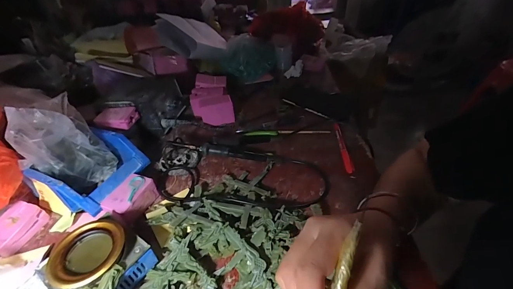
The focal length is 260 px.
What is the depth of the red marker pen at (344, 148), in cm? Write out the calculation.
Edges: (334, 123), (351, 174)
Physical span across the view ≈ 9.8 cm
Span in the image = sqrt((351 - 334)^2 + (174 - 123)^2) = 54 px
Depth = focal length * physical span / span in the image = 260 * 9.8 / 54 = 47.2 cm
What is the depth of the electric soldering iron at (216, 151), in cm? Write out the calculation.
Edges: (168, 142), (280, 156)
Physical span across the view ≈ 20.1 cm
Span in the image = sqrt((280 - 168)^2 + (156 - 142)^2) = 113 px
Depth = focal length * physical span / span in the image = 260 * 20.1 / 113 = 46.2 cm
